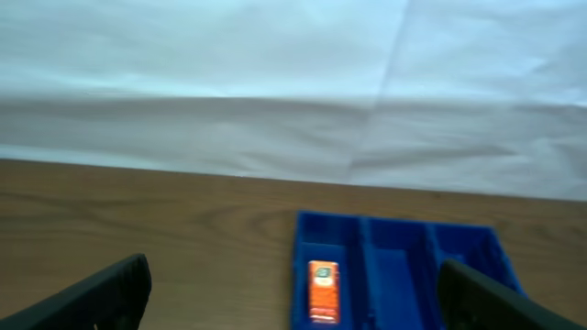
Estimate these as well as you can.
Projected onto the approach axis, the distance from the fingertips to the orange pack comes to 8.3 in.
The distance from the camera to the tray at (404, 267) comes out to 18.8 in.
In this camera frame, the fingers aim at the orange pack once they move down.
